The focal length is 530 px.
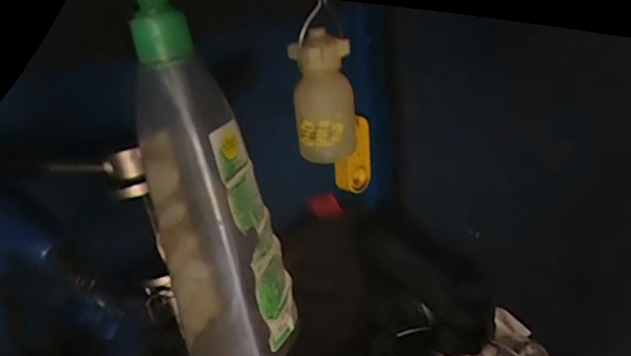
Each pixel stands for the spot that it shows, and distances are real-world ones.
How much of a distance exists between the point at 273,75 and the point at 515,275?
0.473 meters

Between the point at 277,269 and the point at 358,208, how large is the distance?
450 mm

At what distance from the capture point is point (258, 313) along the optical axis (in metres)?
0.275

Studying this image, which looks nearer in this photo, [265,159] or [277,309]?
[277,309]

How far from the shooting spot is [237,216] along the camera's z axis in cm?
26.2

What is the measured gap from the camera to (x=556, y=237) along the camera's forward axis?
0.706 meters

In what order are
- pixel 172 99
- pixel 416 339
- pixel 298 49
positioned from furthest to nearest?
pixel 416 339 > pixel 298 49 > pixel 172 99

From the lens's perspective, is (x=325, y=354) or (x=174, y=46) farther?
(x=325, y=354)

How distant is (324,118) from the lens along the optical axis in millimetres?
347

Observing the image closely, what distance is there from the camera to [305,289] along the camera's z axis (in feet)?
2.484

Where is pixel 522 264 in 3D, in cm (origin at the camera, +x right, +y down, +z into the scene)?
(29.8, 12.4, 76.5)

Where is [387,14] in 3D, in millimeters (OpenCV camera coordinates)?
(77, -175, 568)

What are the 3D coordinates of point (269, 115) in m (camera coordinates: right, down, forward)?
(-0.054, -0.074, 0.629)

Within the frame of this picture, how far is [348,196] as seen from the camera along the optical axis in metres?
0.731

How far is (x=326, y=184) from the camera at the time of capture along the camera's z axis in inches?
27.71

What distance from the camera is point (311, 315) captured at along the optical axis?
76.9 cm

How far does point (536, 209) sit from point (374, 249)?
0.209 meters

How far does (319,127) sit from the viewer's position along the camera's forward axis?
0.350 m

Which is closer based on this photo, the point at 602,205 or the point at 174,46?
the point at 174,46

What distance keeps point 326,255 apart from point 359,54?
27.3 cm

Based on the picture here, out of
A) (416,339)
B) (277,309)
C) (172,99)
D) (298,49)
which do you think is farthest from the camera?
(416,339)

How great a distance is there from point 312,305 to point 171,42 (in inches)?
22.47

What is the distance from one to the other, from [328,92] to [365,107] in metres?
0.376
